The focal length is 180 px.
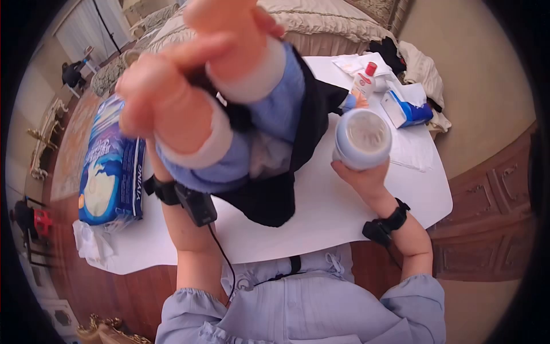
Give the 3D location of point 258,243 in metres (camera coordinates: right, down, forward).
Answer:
(-0.032, 0.130, 0.306)

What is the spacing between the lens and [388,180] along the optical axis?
0.363m

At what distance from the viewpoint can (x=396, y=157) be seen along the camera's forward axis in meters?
0.366

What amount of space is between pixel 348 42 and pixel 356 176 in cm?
127.5

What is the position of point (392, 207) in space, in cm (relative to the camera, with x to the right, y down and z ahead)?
(20.8, 6.0, 25.7)

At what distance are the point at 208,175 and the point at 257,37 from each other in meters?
0.099

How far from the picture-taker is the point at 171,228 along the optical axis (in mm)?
215

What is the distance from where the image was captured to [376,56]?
391 mm

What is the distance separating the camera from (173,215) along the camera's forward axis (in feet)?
0.647

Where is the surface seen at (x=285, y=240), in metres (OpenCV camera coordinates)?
(0.019, 0.122, 0.301)

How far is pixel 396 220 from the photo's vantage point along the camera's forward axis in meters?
0.259

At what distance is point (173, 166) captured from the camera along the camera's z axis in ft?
0.356

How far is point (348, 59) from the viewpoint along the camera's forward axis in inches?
17.61

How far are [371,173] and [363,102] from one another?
190 mm

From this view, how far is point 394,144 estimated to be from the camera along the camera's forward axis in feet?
1.232
